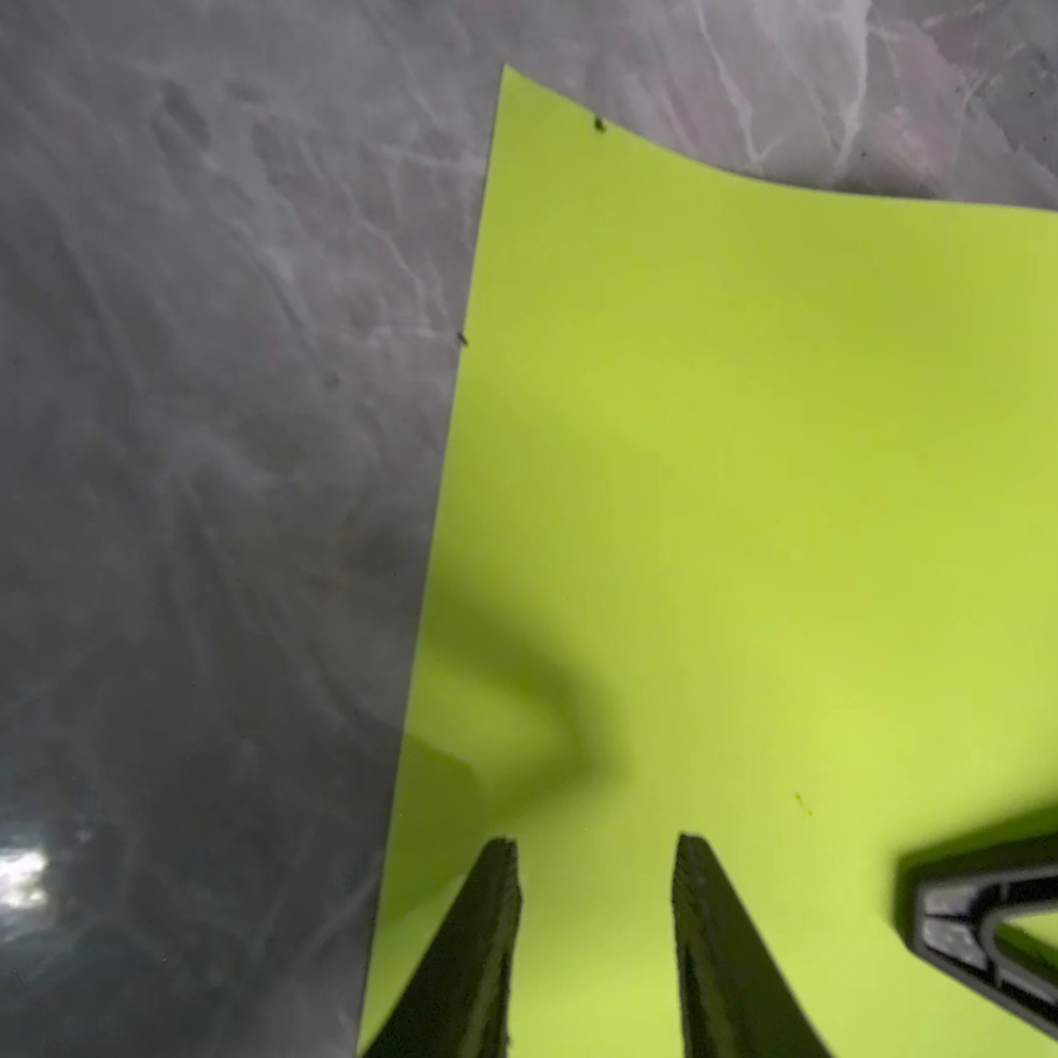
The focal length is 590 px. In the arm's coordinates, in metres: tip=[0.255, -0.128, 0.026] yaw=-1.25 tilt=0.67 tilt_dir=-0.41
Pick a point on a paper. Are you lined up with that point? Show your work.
Paper: pixel (775, 502)
Spot straight below the gripper: (569, 828)
Error right in the image ≈ 0.043 m
Error up in the image ≈ 0.056 m
Image right, in the arm's axes = (cos(yaw), sin(yaw)) = (cos(-1.25), sin(-1.25)) = (0.315, -0.949)
Image up, in the arm's axes = (-sin(yaw), cos(yaw)) = (0.949, 0.315)
Move = error right × image right + error up × image up = 0.043 × (0.315, -0.949) + 0.056 × (0.949, 0.315) = (0.067, -0.023) m
New position = tip + move = (0.255, -0.128) + (0.067, -0.023) = (0.322, -0.151) m
Length of the move = √(0.067² + (-0.023)²) = 0.071 m
Lined up (within 0.02 m)? 0.071 ≥ 0.02, so no
